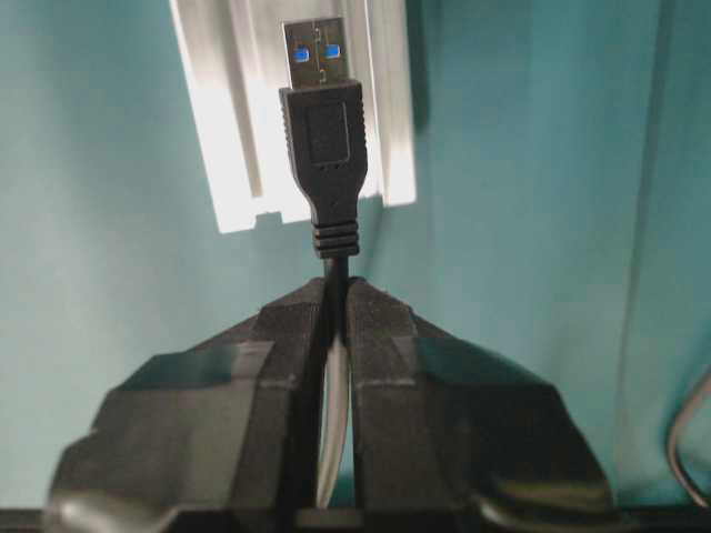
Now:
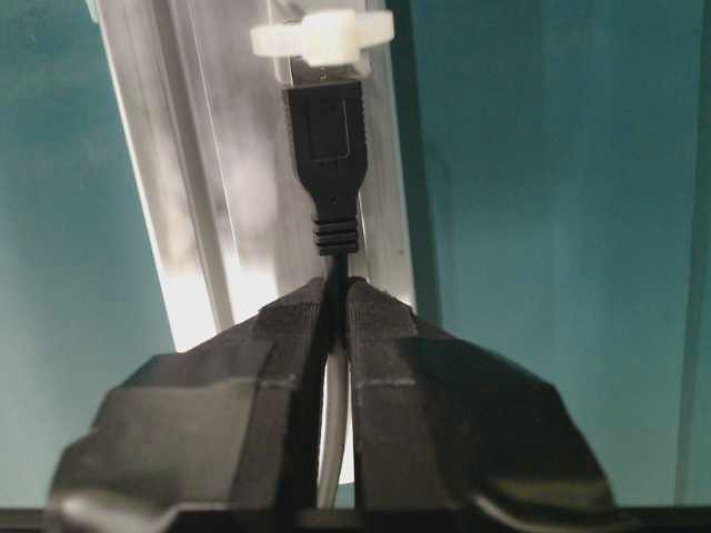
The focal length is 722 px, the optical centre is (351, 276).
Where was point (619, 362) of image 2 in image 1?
[575, 134]
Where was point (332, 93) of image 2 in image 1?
moved
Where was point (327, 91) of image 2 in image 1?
moved
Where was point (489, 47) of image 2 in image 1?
out of view
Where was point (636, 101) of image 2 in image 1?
out of view
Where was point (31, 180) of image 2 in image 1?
out of view
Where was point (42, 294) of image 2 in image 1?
[38, 49]
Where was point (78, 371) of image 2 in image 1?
[75, 129]
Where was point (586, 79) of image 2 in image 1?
out of view
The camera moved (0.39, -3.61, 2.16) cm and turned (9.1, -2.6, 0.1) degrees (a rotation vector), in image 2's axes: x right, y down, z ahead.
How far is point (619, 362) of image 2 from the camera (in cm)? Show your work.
Match in image 1: (575, 134)
Lens distortion: small
With the camera's turn undone = (575, 134) rotated by (-9.1, 2.6, -0.1) degrees = (607, 249)
Parallax in y = 249 - 362 = -113 px
Pixels from centre = 249 - 276 = -27 px
Depth = (focal length × move down - pixels from centre × move ahead) / parallax = (722 × (-3.61) - (-27) × 2.16) / (-113) = (-2606.42 - (-58.32)) / (-113) = -2548.1 / (-113) = 22.5 cm
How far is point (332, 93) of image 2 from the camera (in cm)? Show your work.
Match in image 1: it moved, so can't triangulate
Depth by eye ≈ 15.0 cm
